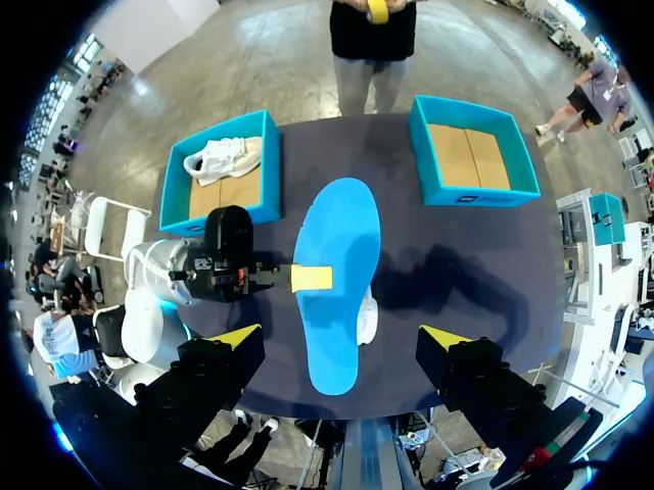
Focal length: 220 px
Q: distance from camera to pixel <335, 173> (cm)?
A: 59.4 centimeters
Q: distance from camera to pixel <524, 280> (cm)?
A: 53.5 centimeters
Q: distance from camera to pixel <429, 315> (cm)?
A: 55.0 centimeters
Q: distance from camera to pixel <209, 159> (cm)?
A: 50.5 centimeters
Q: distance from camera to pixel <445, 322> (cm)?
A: 54.5 centimeters
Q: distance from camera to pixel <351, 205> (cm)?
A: 21.3 centimeters
